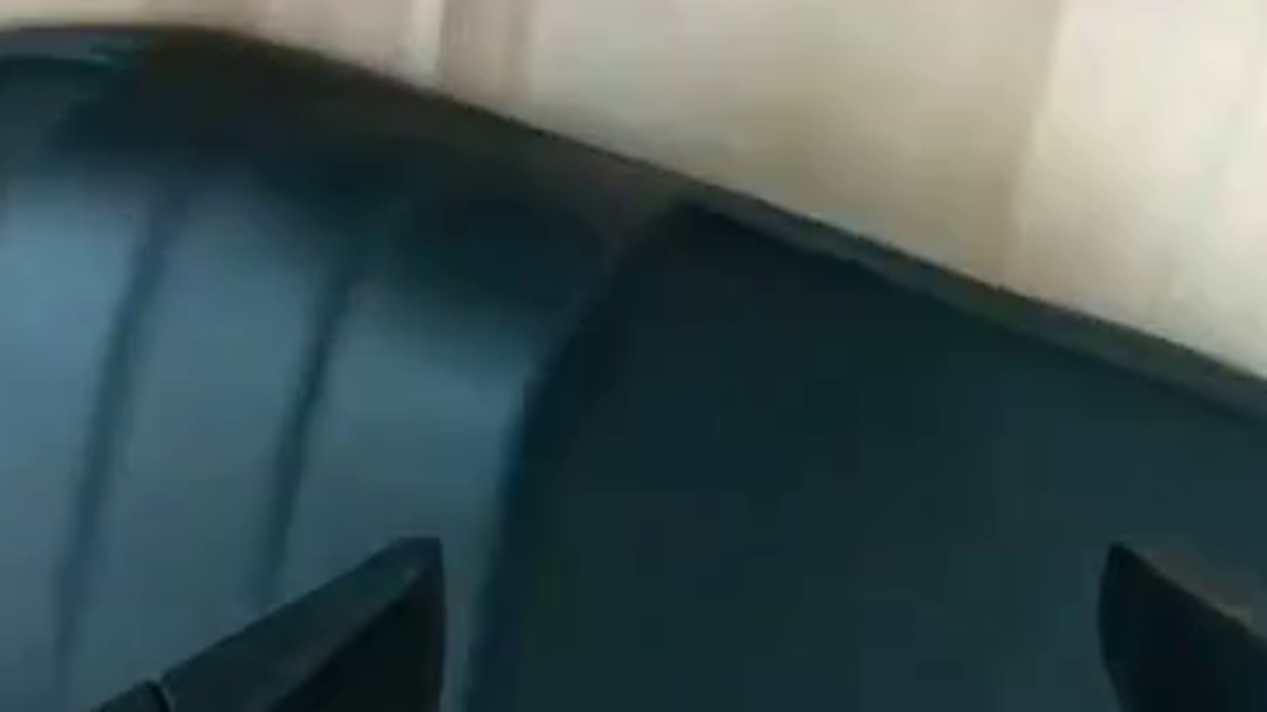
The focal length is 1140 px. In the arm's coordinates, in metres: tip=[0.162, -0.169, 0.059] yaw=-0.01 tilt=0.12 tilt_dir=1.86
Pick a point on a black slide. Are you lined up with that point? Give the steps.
Black slide: pixel (619, 465)
Where the gripper would land: (784, 450)
Error right in the image ≈ -0.023 m
Error up in the image ≈ 0.001 m
Image right, in the arm's axes = (cos(yaw), sin(yaw)) = (cos(-0.01), sin(-0.01)) = (1.000, -0.010)
Image up, in the arm's axes = (-sin(yaw), cos(yaw)) = (0.010, 1.000)
Move = error right · image right + error up · image up = -0.023 · (1.000, -0.010) + 0.001 · (0.010, 1.000) = (-0.023, 0.001) m
Target = tip + move = (0.162, -0.169) + (-0.023, 0.001) = (0.139, -0.168) m
Length of the move = √((-0.023)² + 0.001²) = 0.023 m
Lined up (within 0.02 m)? 0.023 ≥ 0.02, so no
